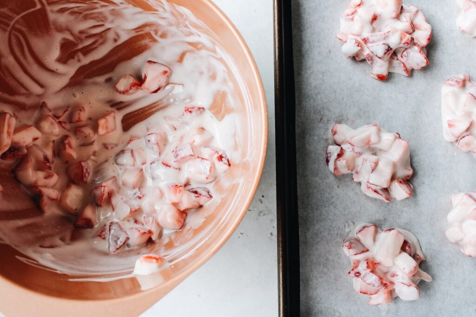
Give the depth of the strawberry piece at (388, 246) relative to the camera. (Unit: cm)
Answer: Around 38.3 centimeters
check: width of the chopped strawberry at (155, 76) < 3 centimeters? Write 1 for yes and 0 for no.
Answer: 1
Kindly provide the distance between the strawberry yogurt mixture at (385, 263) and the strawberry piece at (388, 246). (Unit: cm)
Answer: Around 1.1 centimeters
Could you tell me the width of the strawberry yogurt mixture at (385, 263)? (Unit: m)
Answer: Around 0.055 meters
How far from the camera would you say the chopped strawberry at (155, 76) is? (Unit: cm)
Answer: Around 38.7 centimeters
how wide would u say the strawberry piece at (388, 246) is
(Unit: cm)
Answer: Around 1.5 centimeters
